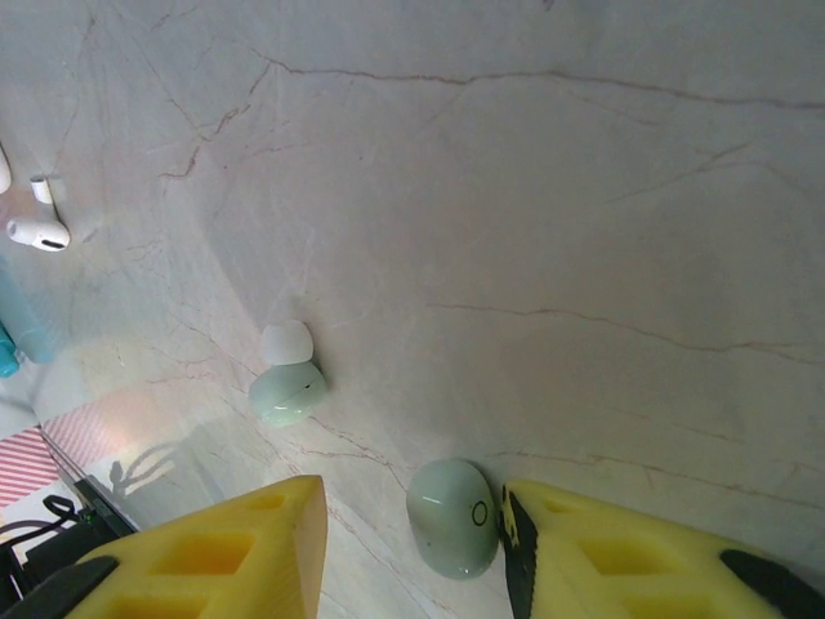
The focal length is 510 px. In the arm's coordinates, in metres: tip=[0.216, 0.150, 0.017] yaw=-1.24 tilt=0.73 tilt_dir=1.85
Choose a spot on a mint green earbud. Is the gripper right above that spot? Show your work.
Mint green earbud: pixel (453, 519)
Spot straight below the gripper: (416, 500)
Error right in the image ≈ 0.008 m
Error up in the image ≈ 0.001 m
Image right, in the arm's axes = (cos(yaw), sin(yaw)) = (cos(-1.24), sin(-1.24)) = (0.325, -0.946)
Image up, in the arm's axes = (-sin(yaw), cos(yaw)) = (0.946, 0.325)
Move = error right · image right + error up · image up = 0.008 · (0.325, -0.946) + 0.001 · (0.946, 0.325) = (0.004, -0.007) m
Target = tip + move = (0.216, 0.150) + (0.004, -0.007) = (0.220, 0.143) m
Distance to move = √(0.004² + (-0.007)²) = 0.008 m
Lined up (within 0.02 m)? 0.008 < 0.02, so yes
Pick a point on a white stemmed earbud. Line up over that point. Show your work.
White stemmed earbud: pixel (36, 227)
Spot straight below the gripper: (416, 500)
Error right in the image ≈ -0.220 m
Error up in the image ≈ 0.015 m
Image right, in the arm's axes = (cos(yaw), sin(yaw)) = (cos(-1.24), sin(-1.24)) = (0.325, -0.946)
Image up, in the arm's axes = (-sin(yaw), cos(yaw)) = (0.946, 0.325)
Move = error right · image right + error up · image up = -0.220 · (0.325, -0.946) + 0.015 · (0.946, 0.325) = (-0.057, 0.213) m
Target = tip + move = (0.216, 0.150) + (-0.057, 0.213) = (0.159, 0.363) m
Distance to move = √((-0.057)² + 0.213²) = 0.220 m
Already lined up (within 0.02 m)? 0.220 ≥ 0.02, so no
